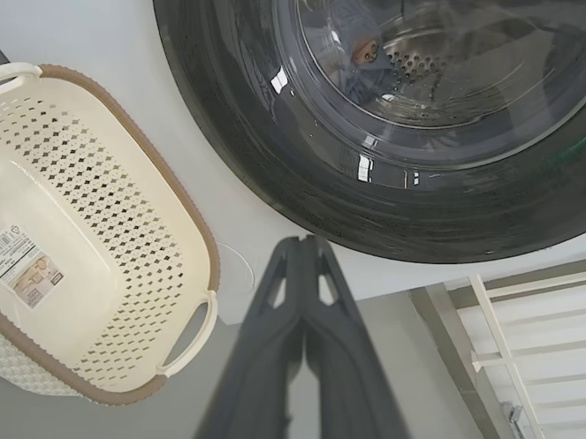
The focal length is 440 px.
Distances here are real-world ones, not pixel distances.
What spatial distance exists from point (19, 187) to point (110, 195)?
3.57 inches

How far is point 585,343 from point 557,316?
0.409 feet

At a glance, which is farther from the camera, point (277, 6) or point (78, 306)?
point (78, 306)

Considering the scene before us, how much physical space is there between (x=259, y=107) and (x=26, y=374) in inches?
11.40

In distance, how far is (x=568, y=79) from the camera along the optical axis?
1.091ft

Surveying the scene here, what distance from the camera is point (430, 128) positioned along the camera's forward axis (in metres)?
0.405

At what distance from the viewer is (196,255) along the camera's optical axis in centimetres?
50.3

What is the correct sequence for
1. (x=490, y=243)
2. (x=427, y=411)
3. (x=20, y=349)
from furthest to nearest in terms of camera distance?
(x=427, y=411)
(x=490, y=243)
(x=20, y=349)

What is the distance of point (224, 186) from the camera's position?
492mm

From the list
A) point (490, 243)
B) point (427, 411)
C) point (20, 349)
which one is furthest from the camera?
point (427, 411)

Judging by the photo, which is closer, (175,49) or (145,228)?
(175,49)

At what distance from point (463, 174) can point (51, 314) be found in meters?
0.435

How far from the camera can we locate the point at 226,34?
1.169 feet

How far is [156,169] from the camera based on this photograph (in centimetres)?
47.0

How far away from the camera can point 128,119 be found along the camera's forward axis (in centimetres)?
44.5

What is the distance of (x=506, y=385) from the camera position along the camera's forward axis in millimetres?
1759

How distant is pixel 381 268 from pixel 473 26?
0.279 metres

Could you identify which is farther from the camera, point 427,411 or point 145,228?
point 427,411

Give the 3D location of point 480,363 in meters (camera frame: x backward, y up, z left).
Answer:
(-1.742, -0.575, -0.745)

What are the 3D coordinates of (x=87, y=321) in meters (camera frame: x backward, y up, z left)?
(-0.491, -0.111, 0.224)

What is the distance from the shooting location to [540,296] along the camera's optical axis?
153.9cm

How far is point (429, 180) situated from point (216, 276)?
0.253m

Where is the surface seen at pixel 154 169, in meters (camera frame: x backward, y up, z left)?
(-0.469, 0.054, 0.150)
